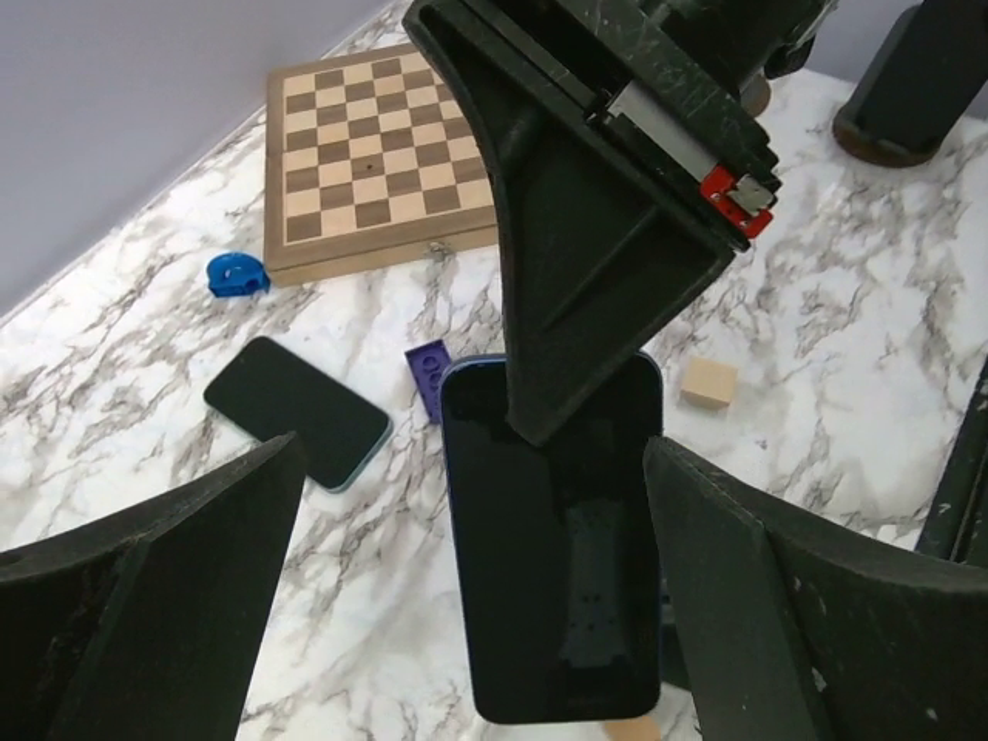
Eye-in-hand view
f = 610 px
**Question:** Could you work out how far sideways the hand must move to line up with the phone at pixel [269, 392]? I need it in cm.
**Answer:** left 17.0 centimeters

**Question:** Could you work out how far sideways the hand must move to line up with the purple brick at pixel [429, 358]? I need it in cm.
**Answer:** left 4.6 centimeters

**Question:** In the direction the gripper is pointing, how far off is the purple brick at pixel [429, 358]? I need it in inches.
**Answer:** around 9.0 inches

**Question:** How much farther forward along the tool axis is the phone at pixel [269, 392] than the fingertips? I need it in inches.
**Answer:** around 8.2 inches

